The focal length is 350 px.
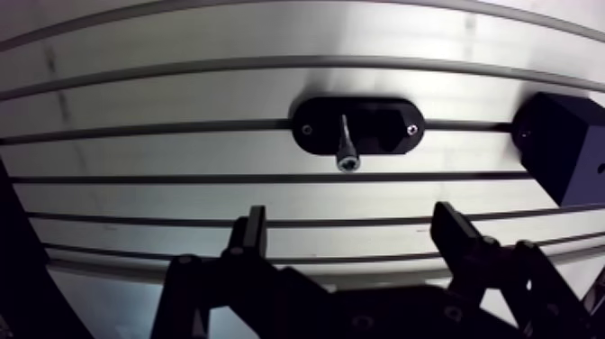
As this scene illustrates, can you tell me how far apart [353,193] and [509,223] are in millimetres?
186

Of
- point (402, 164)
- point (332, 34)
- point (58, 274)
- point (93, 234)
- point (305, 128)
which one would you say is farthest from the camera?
point (58, 274)

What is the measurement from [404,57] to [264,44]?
103 mm

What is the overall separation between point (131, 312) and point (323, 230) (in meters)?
0.281

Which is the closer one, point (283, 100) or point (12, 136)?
point (283, 100)

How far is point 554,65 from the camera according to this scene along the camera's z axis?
0.225 meters

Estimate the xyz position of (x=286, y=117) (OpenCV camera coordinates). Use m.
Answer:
(-0.002, -0.043, 0.266)

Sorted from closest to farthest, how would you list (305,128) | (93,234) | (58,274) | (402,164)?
(305,128), (402,164), (93,234), (58,274)

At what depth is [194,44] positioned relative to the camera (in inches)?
9.27

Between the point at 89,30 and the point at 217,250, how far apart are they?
9.47 inches

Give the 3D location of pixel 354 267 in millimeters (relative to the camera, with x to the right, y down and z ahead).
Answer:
(68, 99, 351)

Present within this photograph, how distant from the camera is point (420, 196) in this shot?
0.989 ft

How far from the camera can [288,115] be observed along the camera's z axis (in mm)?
264

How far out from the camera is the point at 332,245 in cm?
33.4

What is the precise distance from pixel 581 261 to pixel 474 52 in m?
0.352

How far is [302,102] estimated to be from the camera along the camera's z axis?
0.258m

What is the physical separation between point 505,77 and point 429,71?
7.3 cm

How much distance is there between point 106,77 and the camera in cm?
25.4

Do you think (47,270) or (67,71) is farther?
(47,270)

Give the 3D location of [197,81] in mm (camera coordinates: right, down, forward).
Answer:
(-70, -70, 251)

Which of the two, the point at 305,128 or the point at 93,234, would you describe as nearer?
the point at 305,128

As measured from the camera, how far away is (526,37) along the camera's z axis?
0.217 meters

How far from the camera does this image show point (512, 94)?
24.5cm
